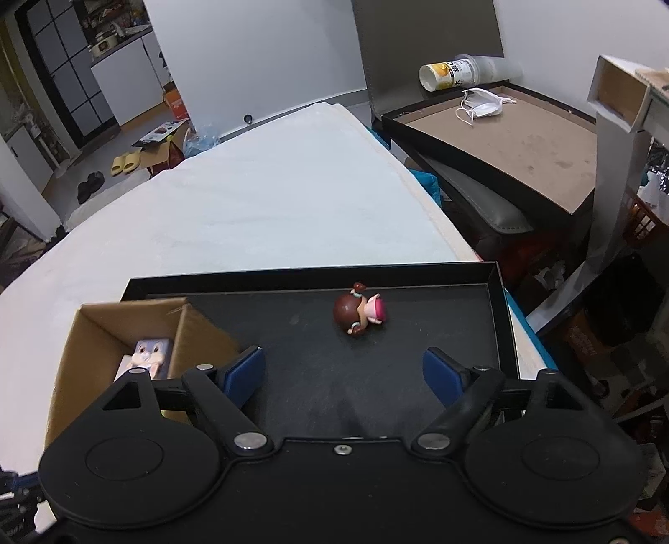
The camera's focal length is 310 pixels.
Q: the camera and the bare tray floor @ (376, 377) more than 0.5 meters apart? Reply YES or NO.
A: NO
